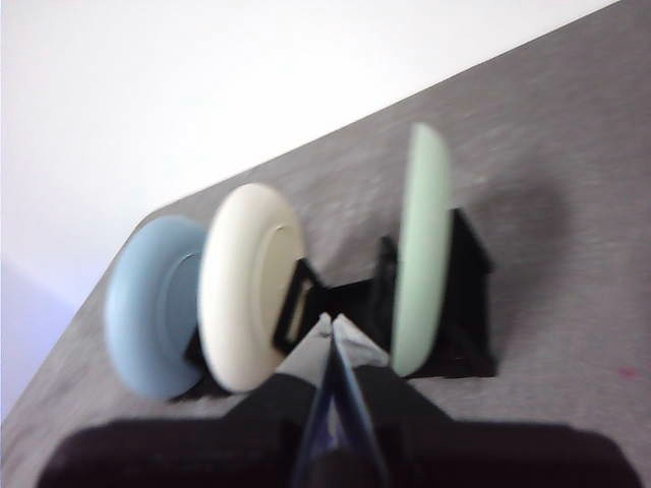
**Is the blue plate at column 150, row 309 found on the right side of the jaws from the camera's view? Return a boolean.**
false

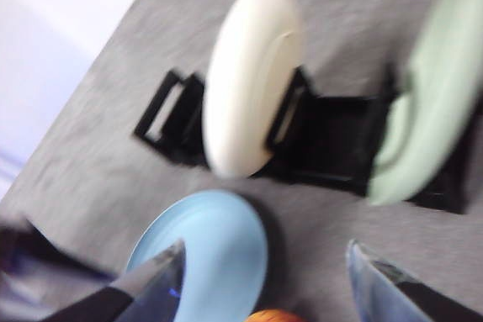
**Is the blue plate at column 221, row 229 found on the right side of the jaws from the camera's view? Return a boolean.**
false

